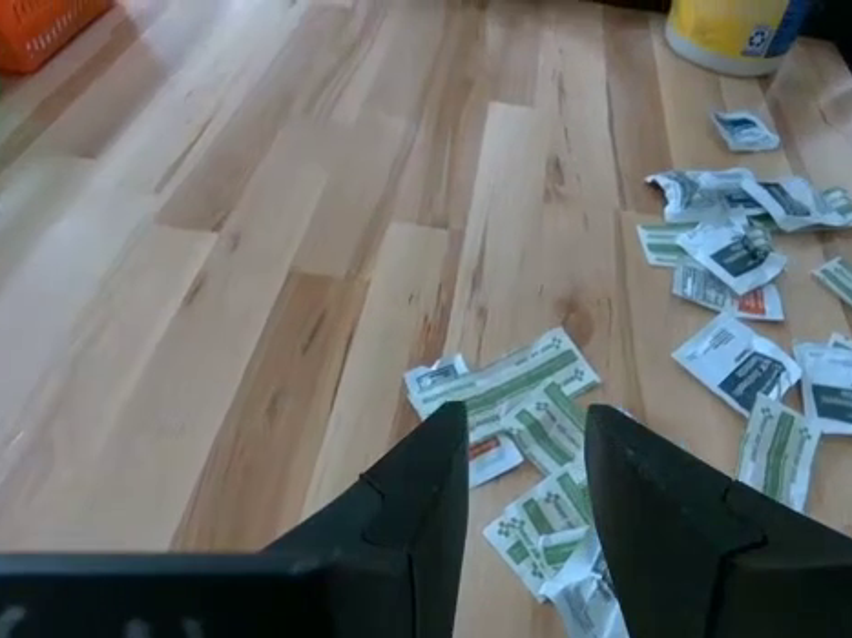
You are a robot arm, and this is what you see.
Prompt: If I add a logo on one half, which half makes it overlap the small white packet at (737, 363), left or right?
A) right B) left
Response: A

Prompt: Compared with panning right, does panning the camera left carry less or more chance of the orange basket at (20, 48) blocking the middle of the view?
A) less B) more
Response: B

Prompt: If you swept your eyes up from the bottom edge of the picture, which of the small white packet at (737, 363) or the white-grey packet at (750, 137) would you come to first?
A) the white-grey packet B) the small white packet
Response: B

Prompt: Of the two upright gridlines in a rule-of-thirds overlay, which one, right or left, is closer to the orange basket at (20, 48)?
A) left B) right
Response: A

